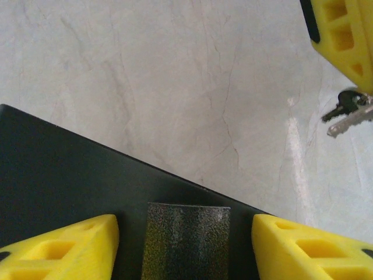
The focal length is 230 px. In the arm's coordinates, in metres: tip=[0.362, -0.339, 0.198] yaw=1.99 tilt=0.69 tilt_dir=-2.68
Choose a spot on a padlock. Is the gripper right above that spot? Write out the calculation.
Padlock: pixel (186, 239)
Where the gripper would land: (185, 227)
Gap right in the image ≈ 0.001 m
Gap up in the image ≈ -0.003 m
Image right, in the arm's axes = (cos(yaw), sin(yaw)) = (cos(1.99), sin(1.99)) = (-0.407, 0.913)
Image up, in the arm's axes = (-sin(yaw), cos(yaw)) = (-0.913, -0.407)
Move = gap right * image right + gap up * image up = 0.001 * (-0.407, 0.913) + (-0.003) * (-0.913, -0.407) = (0.002, 0.002) m
Target = tip + move = (0.362, -0.339) + (0.002, 0.002) = (0.364, -0.337) m
Length of the move = sqrt(0.002^2 + 0.002^2) = 0.003 m
Lined up (within 0.02 m)? 0.003 < 0.02, so yes
